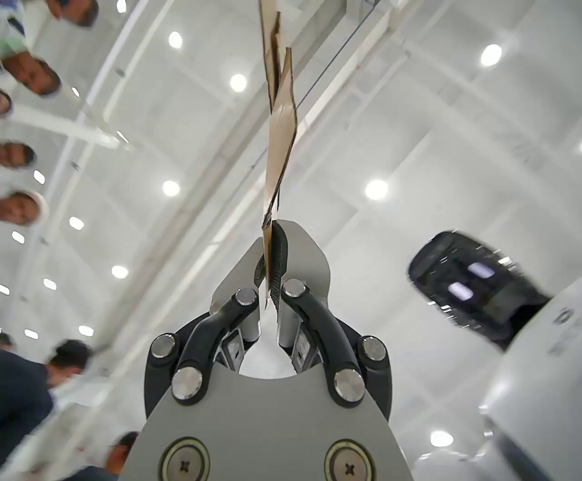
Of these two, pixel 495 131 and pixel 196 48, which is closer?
pixel 495 131

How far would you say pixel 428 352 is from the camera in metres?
3.258

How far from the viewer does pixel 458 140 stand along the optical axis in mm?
2792

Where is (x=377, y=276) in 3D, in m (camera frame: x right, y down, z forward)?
(1.567, 0.651, 3.385)

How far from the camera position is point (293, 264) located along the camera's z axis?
102mm

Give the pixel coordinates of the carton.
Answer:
(277, 135)

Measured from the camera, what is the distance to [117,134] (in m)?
3.600

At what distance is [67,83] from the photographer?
331.8cm

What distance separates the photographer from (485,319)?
359 millimetres

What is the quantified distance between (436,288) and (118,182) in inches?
186.69

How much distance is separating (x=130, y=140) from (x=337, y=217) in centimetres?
369.5

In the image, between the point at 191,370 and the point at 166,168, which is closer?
the point at 191,370

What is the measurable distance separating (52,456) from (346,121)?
959.7 cm

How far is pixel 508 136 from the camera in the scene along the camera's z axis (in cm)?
258.7

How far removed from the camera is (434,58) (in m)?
2.723

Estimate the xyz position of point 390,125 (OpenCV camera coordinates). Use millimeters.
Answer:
(1634, -1599, 3045)

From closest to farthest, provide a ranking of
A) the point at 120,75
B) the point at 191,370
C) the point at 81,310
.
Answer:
the point at 191,370 < the point at 120,75 < the point at 81,310

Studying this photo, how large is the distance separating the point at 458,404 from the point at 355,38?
5.639 metres
